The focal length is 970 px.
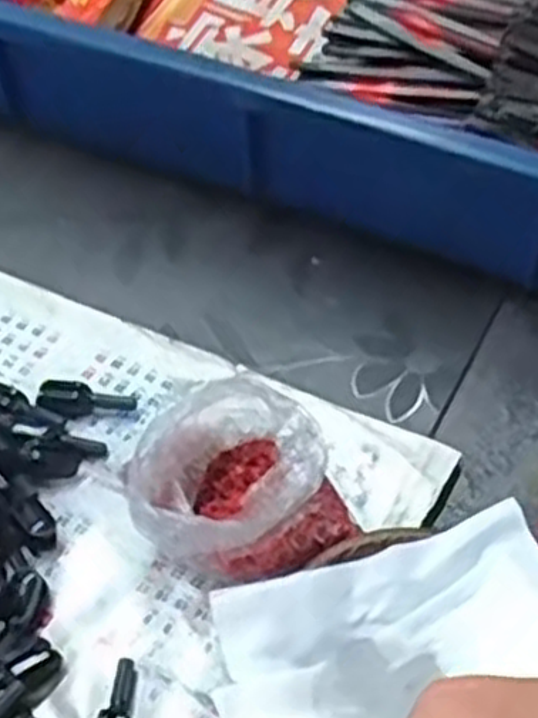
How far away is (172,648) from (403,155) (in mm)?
238

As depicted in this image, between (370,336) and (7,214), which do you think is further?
(7,214)

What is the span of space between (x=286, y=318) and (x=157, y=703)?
203 millimetres

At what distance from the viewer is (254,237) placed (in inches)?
20.26

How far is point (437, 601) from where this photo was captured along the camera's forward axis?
348 mm

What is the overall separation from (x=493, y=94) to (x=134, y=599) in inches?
11.00

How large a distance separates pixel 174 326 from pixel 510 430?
0.540 feet

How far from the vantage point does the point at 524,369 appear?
44.7 centimetres

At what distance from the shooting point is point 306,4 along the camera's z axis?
655 mm

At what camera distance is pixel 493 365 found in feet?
1.470

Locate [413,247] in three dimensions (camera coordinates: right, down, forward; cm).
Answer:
(7.3, -5.4, 49.5)

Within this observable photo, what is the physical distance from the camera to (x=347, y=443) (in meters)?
0.411

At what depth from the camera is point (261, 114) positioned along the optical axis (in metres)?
0.471

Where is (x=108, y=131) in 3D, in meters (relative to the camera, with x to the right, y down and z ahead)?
(-0.085, -0.118, 0.540)

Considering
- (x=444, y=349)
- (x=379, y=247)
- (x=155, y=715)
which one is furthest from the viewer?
(x=379, y=247)

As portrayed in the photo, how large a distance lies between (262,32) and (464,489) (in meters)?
0.354

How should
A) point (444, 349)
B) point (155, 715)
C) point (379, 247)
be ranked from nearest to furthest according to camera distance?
point (155, 715) < point (444, 349) < point (379, 247)

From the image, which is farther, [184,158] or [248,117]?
[184,158]

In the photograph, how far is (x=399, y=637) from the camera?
344mm

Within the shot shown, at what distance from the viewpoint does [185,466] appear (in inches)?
15.12

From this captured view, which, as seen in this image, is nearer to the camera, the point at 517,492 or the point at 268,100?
the point at 517,492

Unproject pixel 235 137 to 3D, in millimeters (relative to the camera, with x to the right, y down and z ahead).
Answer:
(-16, -105, 491)

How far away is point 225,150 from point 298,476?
200 mm
